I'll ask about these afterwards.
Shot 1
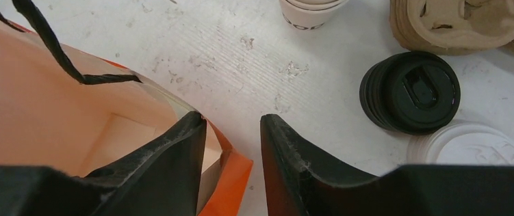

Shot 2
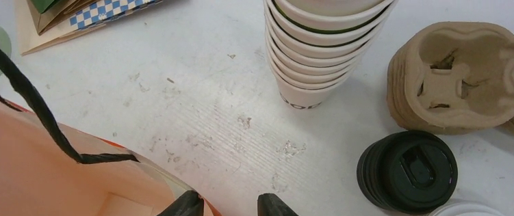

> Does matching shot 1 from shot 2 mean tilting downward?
Yes
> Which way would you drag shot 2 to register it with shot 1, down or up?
Up
